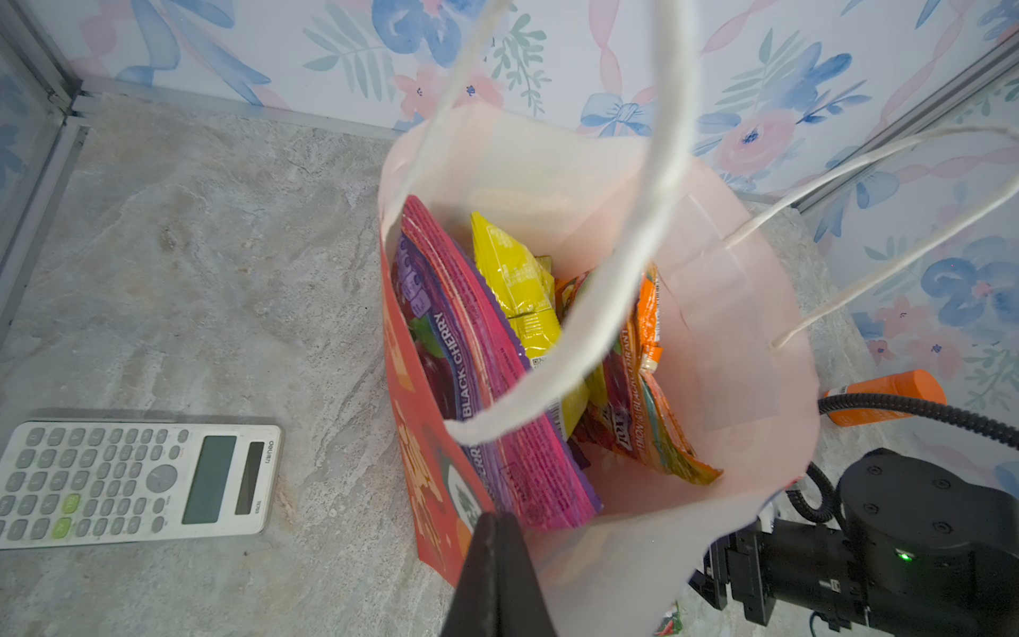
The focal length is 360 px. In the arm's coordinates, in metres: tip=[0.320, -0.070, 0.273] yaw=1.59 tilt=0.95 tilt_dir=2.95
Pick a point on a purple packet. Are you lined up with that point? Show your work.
Purple packet: pixel (485, 385)
Where the gripper would land if it went straight down: (448, 526)
Gap right in the picture ≈ 0.002 m
Gap up in the picture ≈ 0.044 m
Picture right, in the arm's axes = (cos(yaw), sin(yaw)) = (cos(1.59), sin(1.59)) = (-0.019, 1.000)
Picture up, in the arm's axes = (-sin(yaw), cos(yaw)) = (-1.000, -0.019)
Move = gap right · picture right + gap up · picture up = 0.002 · (-0.019, 1.000) + 0.044 · (-1.000, -0.019) = (-0.044, 0.001) m
Target = tip + move = (0.320, -0.070) + (-0.044, 0.001) = (0.276, -0.069) m
Length of the move = √((-0.044)² + 0.001²) = 0.044 m
Lined up (within 0.02 m)? 0.044 ≥ 0.02, so no
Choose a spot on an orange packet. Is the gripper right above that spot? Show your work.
Orange packet: pixel (645, 397)
Where the gripper would land if it went straight down: (448, 526)
Gap right in the picture ≈ 0.097 m
Gap up in the picture ≈ 0.056 m
Picture right, in the arm's axes = (cos(yaw), sin(yaw)) = (cos(1.59), sin(1.59)) = (-0.019, 1.000)
Picture up, in the arm's axes = (-sin(yaw), cos(yaw)) = (-1.000, -0.019)
Move = gap right · picture right + gap up · picture up = 0.097 · (-0.019, 1.000) + 0.056 · (-1.000, -0.019) = (-0.058, 0.096) m
Target = tip + move = (0.320, -0.070) + (-0.058, 0.096) = (0.262, 0.026) m
Length of the move = √((-0.058)² + 0.096²) = 0.112 m
Lined up (within 0.02 m)? 0.112 ≥ 0.02, so no
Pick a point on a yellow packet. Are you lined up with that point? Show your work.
Yellow packet: pixel (519, 281)
Where the gripper would land if it went straight down: (448, 526)
Gap right in the picture ≈ 0.024 m
Gap up in the picture ≈ 0.104 m
Picture right, in the arm's axes = (cos(yaw), sin(yaw)) = (cos(1.59), sin(1.59)) = (-0.019, 1.000)
Picture up, in the arm's axes = (-sin(yaw), cos(yaw)) = (-1.000, -0.019)
Move = gap right · picture right + gap up · picture up = 0.024 · (-0.019, 1.000) + 0.104 · (-1.000, -0.019) = (-0.104, 0.022) m
Target = tip + move = (0.320, -0.070) + (-0.104, 0.022) = (0.216, -0.048) m
Length of the move = √((-0.104)² + 0.022²) = 0.106 m
Lined up (within 0.02 m)? 0.106 ≥ 0.02, so no
